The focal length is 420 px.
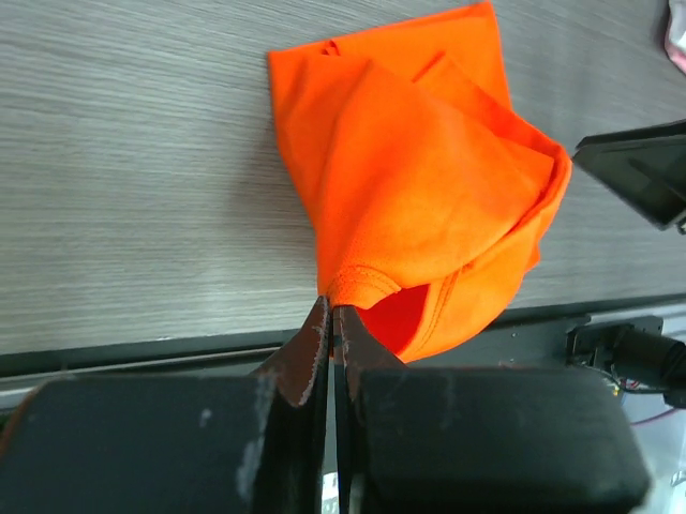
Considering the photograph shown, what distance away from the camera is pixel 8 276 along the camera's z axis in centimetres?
22.0

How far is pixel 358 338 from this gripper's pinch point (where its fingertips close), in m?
0.042

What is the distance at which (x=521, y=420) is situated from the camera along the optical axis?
3.2 cm

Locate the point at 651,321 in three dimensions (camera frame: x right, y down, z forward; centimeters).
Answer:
(40.2, 8.2, 54.4)

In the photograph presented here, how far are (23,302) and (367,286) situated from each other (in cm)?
19.3

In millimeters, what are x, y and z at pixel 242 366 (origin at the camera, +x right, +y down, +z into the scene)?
(-70, 74, 291)

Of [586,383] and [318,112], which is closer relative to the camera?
[586,383]

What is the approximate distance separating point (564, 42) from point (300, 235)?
0.320 metres

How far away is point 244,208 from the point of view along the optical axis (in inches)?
10.81

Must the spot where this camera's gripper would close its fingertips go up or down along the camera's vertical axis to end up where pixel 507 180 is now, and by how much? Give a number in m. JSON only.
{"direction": "up", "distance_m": 0.060}

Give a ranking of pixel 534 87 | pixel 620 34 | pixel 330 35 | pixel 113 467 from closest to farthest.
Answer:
1. pixel 113 467
2. pixel 330 35
3. pixel 534 87
4. pixel 620 34

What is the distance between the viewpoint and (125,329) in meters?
0.252

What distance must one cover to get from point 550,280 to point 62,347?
1.403 feet

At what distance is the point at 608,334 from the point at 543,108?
276 mm

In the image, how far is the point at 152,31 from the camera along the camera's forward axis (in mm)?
234

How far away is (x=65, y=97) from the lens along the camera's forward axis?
0.220 meters

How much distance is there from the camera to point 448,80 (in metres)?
0.314

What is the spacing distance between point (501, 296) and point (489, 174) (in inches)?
2.56

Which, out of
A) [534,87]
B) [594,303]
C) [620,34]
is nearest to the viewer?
[534,87]

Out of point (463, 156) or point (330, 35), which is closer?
point (463, 156)

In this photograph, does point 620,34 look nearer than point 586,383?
No

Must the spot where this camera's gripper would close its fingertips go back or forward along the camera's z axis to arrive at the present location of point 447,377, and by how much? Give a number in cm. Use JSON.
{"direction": "back", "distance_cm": 11.5}

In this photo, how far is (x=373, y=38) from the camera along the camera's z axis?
0.290 metres

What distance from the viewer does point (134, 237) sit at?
0.808 ft

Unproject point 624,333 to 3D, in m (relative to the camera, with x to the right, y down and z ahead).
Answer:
(0.333, 0.088, 0.494)

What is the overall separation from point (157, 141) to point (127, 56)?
0.047 metres

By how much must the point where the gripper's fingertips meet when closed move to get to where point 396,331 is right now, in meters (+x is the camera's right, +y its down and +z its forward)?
(0.026, 0.014, 0.037)
